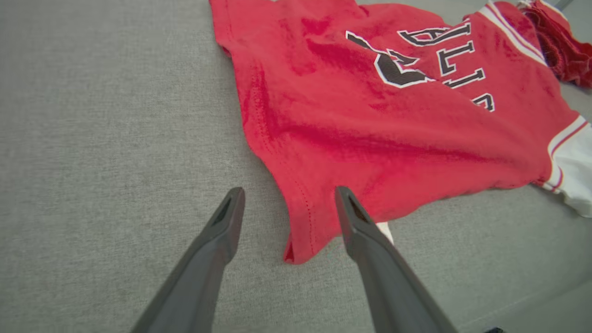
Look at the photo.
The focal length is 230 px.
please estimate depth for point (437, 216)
Roughly 18.2 centimetres
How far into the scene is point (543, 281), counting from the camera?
Roughly 19.2 centimetres
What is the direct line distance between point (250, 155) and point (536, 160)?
Roughly 27.2 centimetres
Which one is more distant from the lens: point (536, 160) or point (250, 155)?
Point (536, 160)
